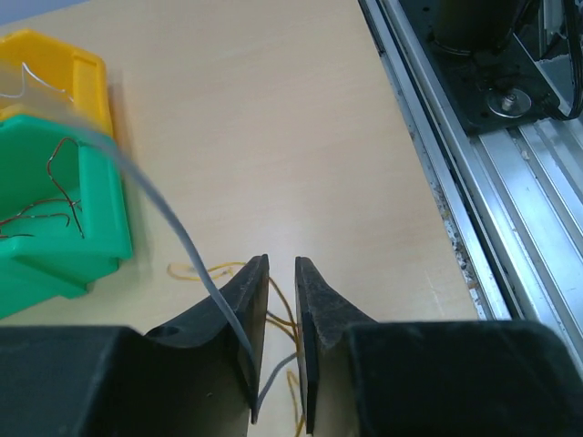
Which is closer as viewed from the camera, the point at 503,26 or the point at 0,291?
the point at 0,291

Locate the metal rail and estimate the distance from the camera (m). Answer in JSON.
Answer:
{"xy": [455, 182], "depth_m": 0.276}

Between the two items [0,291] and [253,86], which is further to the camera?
[253,86]

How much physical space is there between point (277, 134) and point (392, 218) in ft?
0.416

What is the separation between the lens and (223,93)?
1.148 feet

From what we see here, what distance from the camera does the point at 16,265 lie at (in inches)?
8.49

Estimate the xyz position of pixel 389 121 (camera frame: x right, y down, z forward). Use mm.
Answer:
(79, -85, 296)

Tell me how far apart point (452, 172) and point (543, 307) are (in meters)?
0.118

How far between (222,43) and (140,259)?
25.5cm

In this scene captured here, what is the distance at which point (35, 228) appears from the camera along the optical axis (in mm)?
310

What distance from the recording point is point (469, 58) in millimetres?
298

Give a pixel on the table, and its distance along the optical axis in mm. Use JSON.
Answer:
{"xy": [301, 109], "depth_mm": 321}

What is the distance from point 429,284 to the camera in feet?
0.751

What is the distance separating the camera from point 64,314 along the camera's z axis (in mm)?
268

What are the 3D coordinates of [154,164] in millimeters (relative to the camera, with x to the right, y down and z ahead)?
(-127, -54, 323)

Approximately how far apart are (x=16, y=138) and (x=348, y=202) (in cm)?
25.8

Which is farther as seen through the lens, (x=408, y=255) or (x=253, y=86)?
(x=253, y=86)

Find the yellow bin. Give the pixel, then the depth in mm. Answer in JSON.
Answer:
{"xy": [82, 73], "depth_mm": 334}

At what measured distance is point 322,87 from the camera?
0.329 m

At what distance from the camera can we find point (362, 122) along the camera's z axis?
30.1 centimetres
